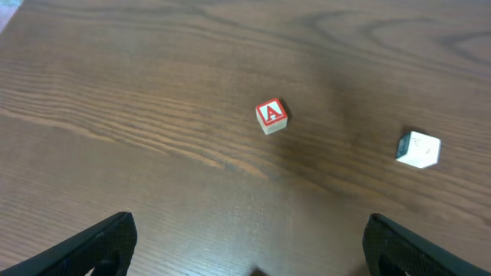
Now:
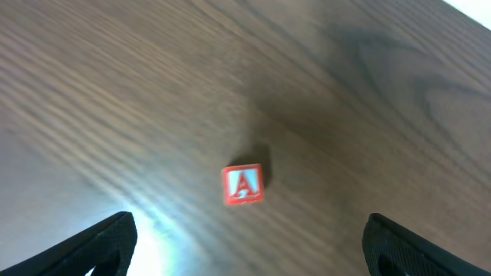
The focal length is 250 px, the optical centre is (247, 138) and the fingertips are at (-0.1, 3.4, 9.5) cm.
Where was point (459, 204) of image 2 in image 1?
[429, 88]
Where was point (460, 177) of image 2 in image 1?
[421, 71]
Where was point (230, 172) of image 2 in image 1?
[260, 108]
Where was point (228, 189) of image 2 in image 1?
[263, 117]
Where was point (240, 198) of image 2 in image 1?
[272, 120]
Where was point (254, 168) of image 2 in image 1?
[274, 101]
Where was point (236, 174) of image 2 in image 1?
[264, 107]
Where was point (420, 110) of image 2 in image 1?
[373, 42]
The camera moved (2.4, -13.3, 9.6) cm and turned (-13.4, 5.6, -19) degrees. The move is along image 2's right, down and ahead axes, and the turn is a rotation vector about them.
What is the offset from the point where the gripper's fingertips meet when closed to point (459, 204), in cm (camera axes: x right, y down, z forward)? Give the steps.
Match in image 1: (429, 88)
Lens distortion: small
Without the rotation = (429, 88) rotated by (13.4, -5.6, 19) degrees = (417, 89)
Disparity in y = 89 - 204 = -115 px
Pixels from centre = 89 - 138 = -49 px
Depth = (focal length × move down - pixels from centre × move ahead) / disparity = (250 × (-13.3) - (-49) × 9.6) / (-115) = (-3325 - (-470.4)) / (-115) = -2854.6 / (-115) = 24.8 cm
Right of the camera ≈ 21.4 cm
Down from the camera ≈ 6.7 cm
From the fingertips = (right, down, depth) - fingertips = (21.4, 6.7, 24.8) - (-0.1, 3.4, 9.5) = (21.5, 3.3, 15.3) cm
Between the fingers? no
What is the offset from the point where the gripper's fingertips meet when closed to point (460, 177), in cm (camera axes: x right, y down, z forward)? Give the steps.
Match in image 1: (421, 71)
Lens distortion: small
Without the rotation = (421, 71) rotated by (13.4, -5.6, 19) degrees = (418, 70)
Disparity in y = 70 - 177 = -107 px
Pixels from centre = 70 - 138 = -68 px
Depth = (focal length × move down - pixels from centre × move ahead) / disparity = (250 × (-13.3) - (-68) × 9.6) / (-107) = (-3325 - (-652.8)) / (-107) = -2672.2 / (-107) = 25.0 cm
Right of the camera ≈ 21.6 cm
Down from the camera ≈ 4.0 cm
From the fingertips = (right, down, depth) - fingertips = (21.6, 4.0, 25.0) - (-0.1, 3.4, 9.5) = (21.7, 0.6, 15.5) cm
Between the fingers? no
